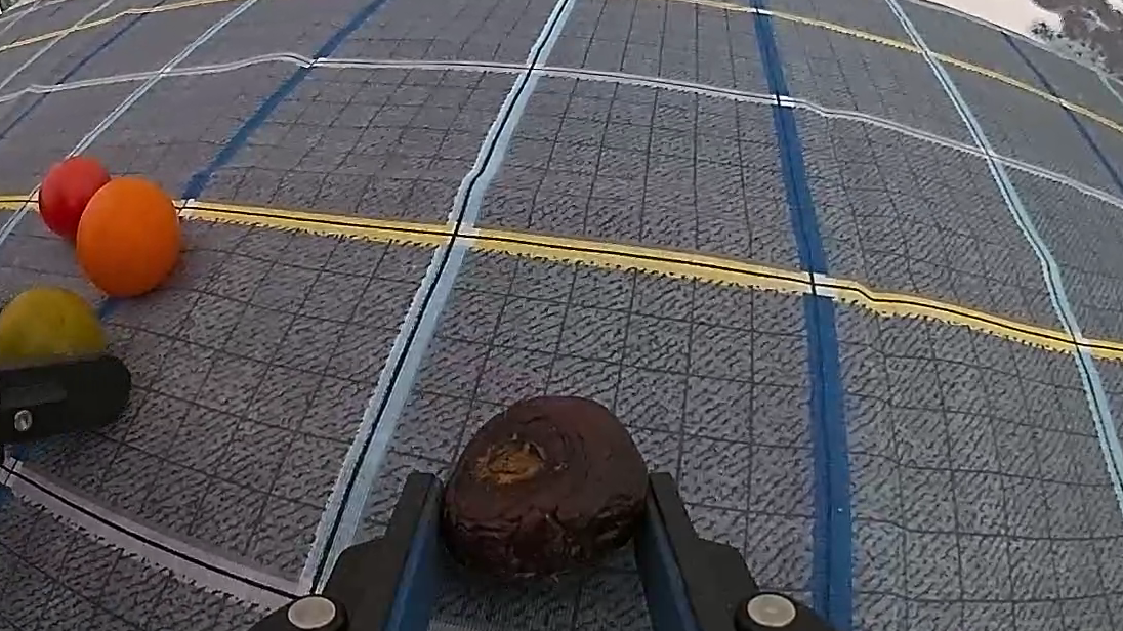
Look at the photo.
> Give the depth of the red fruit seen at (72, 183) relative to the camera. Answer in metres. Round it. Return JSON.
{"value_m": 0.18}
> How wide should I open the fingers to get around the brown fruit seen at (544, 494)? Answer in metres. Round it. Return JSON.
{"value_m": 0.04}
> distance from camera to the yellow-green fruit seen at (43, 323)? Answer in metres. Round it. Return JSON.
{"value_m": 0.13}
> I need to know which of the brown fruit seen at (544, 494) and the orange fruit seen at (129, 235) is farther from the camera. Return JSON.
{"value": "orange fruit"}
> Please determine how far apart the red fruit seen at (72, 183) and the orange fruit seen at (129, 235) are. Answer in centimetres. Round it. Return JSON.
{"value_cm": 6}
